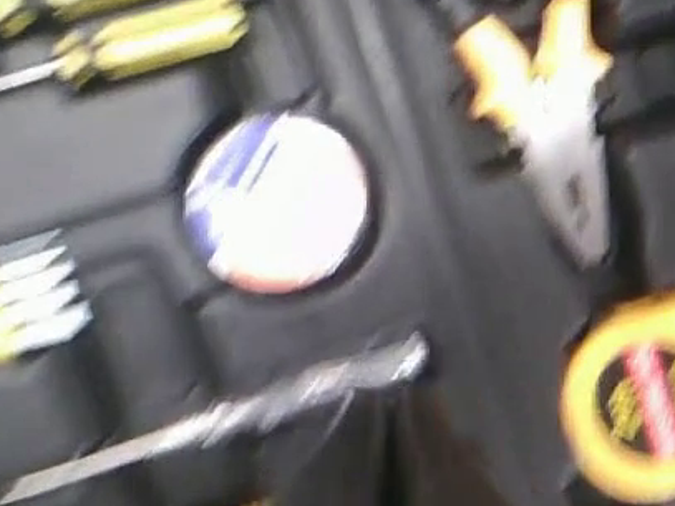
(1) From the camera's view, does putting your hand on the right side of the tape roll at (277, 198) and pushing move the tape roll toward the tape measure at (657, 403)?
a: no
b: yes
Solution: a
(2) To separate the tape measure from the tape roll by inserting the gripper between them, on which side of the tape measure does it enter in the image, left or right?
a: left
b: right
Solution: a
